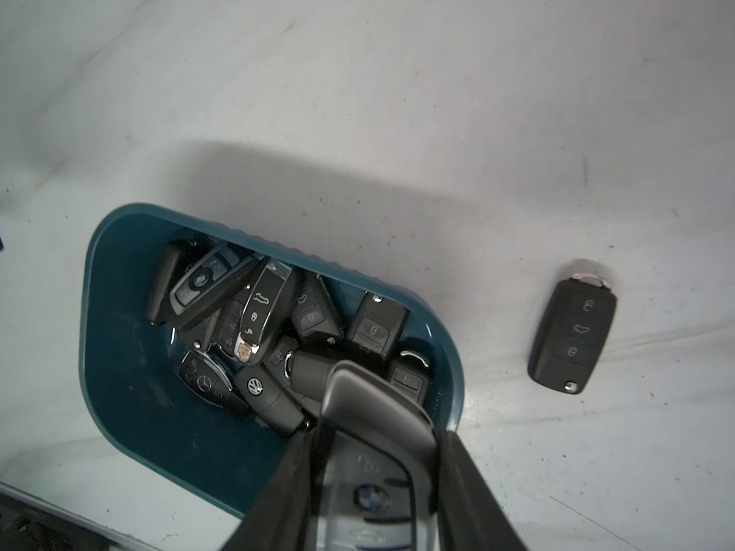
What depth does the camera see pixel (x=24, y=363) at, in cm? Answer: The depth is 32.6 cm.
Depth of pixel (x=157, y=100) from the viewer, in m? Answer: 0.246 m, roughly.
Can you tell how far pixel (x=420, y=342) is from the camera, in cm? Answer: Estimated at 20.9 cm.
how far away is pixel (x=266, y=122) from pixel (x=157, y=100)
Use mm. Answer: Approximately 97 mm.
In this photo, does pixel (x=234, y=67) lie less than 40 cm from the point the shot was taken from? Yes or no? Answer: Yes
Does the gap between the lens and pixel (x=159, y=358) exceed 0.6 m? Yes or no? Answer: No
